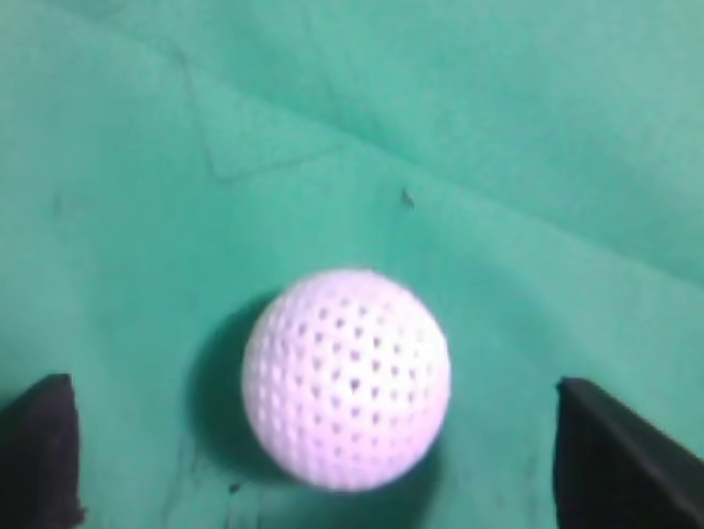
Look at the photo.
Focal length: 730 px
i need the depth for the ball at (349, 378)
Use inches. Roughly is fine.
5 in
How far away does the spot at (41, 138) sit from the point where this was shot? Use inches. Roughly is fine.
7 in
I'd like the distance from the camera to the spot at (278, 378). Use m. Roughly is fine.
0.14 m
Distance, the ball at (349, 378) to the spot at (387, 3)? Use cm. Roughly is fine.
9 cm
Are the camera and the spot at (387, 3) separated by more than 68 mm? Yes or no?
yes
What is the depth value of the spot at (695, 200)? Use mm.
172 mm
